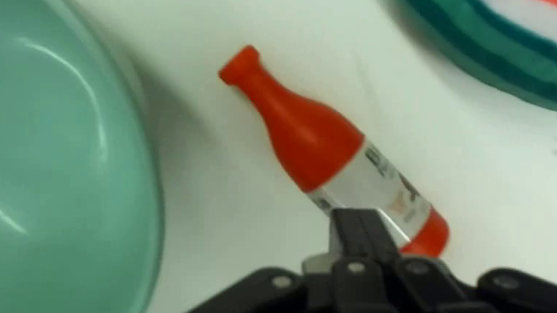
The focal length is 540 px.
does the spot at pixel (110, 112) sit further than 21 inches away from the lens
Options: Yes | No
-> No
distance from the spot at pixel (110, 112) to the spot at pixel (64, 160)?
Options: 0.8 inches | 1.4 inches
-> 1.4 inches
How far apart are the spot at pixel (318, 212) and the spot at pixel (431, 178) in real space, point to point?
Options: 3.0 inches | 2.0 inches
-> 2.0 inches
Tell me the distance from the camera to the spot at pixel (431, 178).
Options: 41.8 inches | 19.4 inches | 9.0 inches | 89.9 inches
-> 9.0 inches
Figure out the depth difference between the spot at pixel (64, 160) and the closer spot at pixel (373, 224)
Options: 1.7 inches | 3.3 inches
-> 3.3 inches
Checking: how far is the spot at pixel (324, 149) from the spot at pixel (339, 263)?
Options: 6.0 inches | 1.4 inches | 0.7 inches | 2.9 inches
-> 2.9 inches
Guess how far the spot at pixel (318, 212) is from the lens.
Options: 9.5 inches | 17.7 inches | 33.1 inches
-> 9.5 inches
